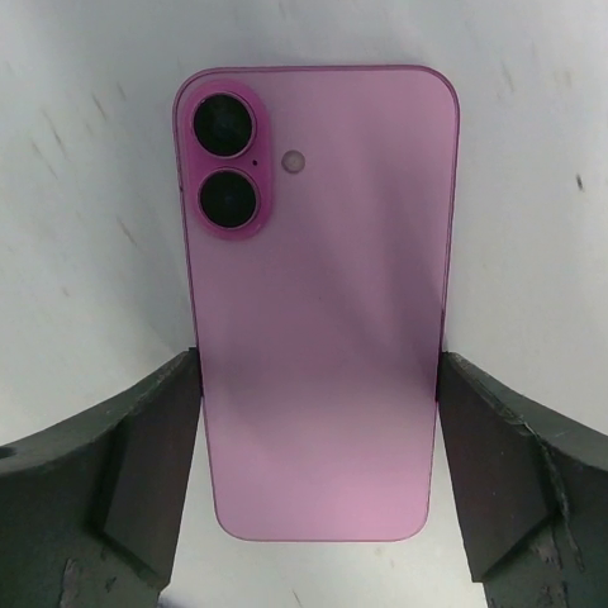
Q1. Can you estimate how wide the pink phone @ (317,170) actually is in cm? No need to be exact. Tell me briefly.
A1. 7 centimetres or so.

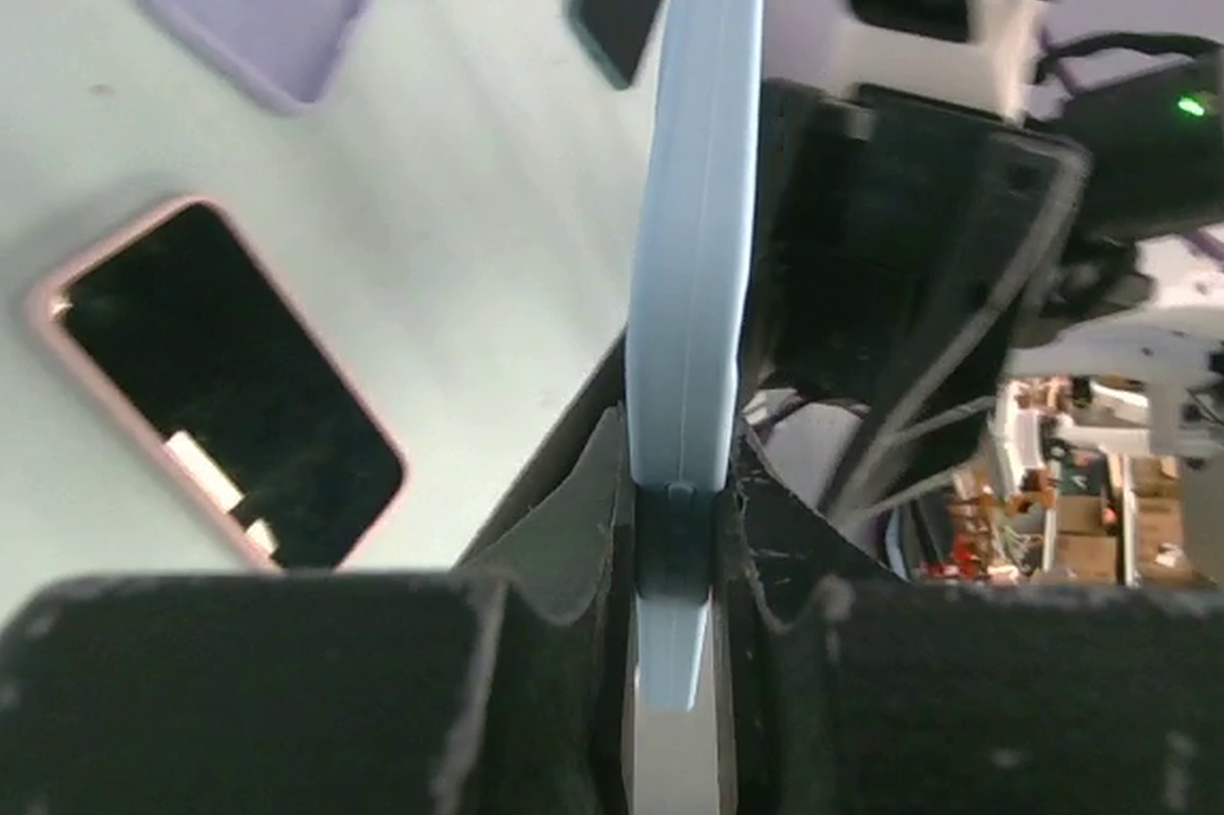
Q2. Can you estimate how wide the phone @ (167,320) actually is in cm? No need to be exact. Tell me briefly.
A2. 7 centimetres or so.

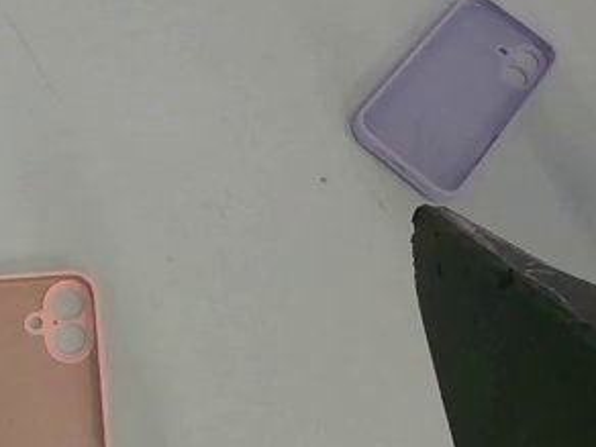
Q3. Can you estimate how wide the lilac phone case @ (431,123) actually is in cm? No need to be exact. Tell me briefly.
A3. 7 centimetres or so.

